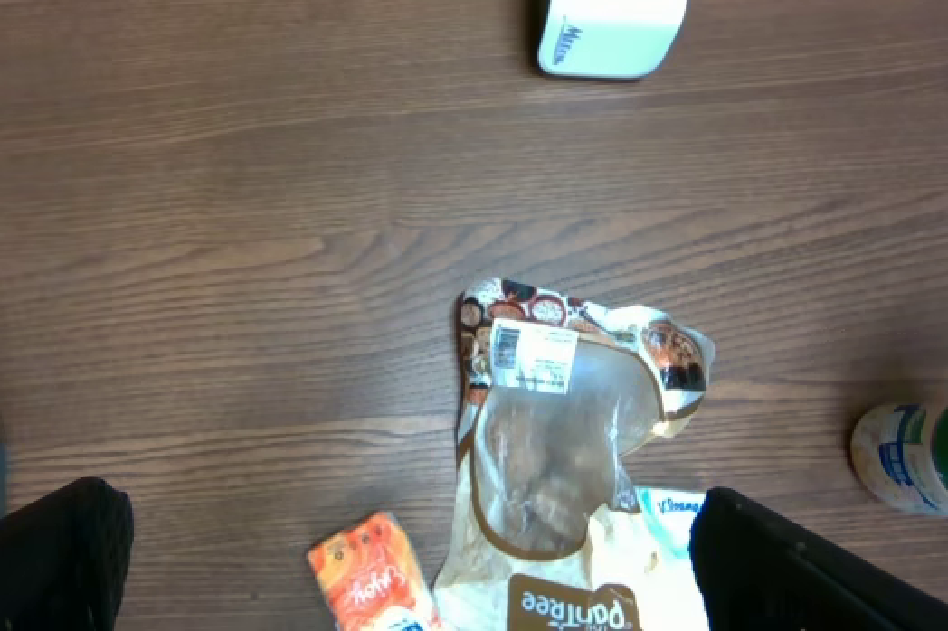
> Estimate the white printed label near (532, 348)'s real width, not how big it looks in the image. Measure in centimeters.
4.6 centimeters
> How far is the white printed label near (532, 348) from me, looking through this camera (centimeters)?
32.6 centimeters
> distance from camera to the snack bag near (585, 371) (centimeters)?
31.3 centimeters
